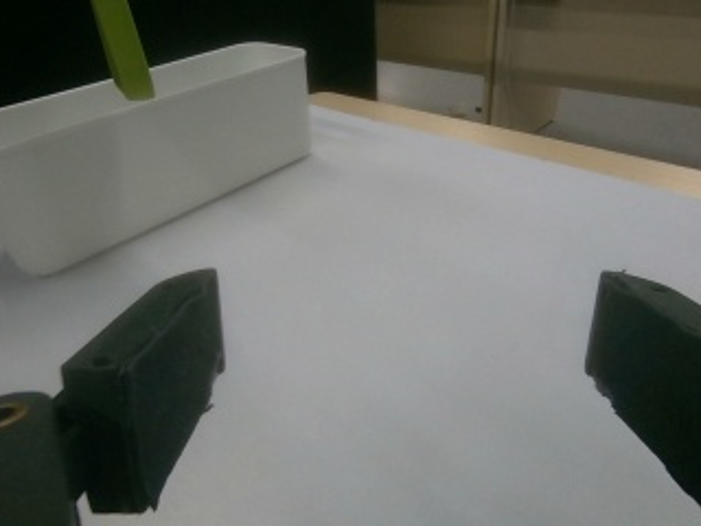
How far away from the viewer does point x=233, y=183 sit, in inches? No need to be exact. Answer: 16 inches
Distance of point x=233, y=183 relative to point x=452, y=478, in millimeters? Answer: 302 millimeters
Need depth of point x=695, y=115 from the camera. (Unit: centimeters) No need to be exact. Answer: 205 centimeters
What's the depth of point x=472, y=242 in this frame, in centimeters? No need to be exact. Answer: 33 centimeters
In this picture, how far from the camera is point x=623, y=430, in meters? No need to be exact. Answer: 0.20 meters
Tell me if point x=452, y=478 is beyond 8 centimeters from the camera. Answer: yes
